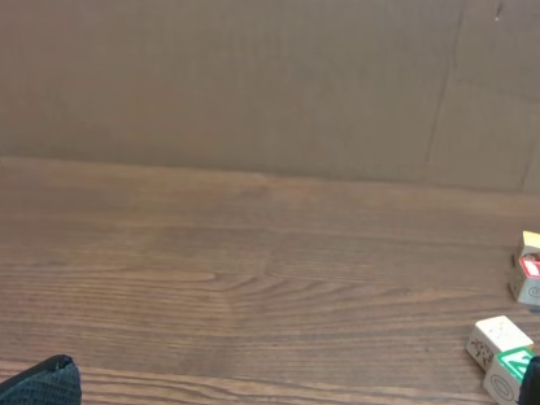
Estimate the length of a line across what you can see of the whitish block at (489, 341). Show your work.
Real size: about 4.0 cm
Edge pixels: (468, 351), (518, 329)
Apparent size = sqrt((518 - 468)^2 + (351 - 329)^2) = 55 px
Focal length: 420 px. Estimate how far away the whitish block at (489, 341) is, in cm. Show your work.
Distance = focal length * real size / apparent size = 420 * 4.0 / 55 = 30.5 cm
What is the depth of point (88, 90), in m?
0.58
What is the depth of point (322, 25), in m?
0.52
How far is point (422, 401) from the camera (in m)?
0.29
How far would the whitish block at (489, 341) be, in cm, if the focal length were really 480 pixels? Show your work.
Distance = focal length * real size / apparent size = 480 * 4.0 / 55 = 34.9 cm
